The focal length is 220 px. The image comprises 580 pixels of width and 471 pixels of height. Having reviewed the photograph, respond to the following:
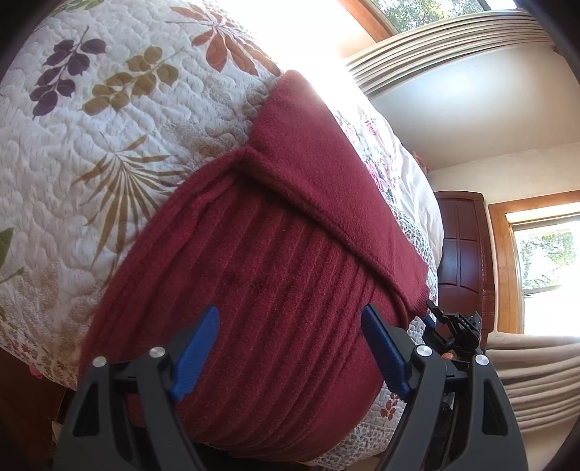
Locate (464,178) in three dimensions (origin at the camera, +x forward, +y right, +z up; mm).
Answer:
(1432, 1505, 585)

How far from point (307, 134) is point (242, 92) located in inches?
3.25

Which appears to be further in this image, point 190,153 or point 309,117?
point 309,117

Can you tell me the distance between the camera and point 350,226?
0.219 meters

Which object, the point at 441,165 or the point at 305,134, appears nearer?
the point at 305,134

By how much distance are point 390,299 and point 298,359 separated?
0.181m

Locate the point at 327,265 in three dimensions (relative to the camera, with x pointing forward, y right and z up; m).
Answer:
(0.204, 0.034, -0.018)

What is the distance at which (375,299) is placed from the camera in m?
0.264

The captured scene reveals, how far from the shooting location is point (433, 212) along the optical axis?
3.475ft

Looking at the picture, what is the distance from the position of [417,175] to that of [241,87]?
119.3 centimetres

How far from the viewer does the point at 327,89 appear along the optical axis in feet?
2.415

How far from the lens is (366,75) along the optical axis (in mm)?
1198

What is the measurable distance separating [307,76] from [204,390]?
0.931 meters

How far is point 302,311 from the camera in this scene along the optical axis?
0.184m

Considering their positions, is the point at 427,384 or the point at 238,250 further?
the point at 238,250

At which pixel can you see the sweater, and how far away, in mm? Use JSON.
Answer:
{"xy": [253, 290], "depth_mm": 164}

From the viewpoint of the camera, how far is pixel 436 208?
1.096 meters

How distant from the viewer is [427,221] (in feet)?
3.340
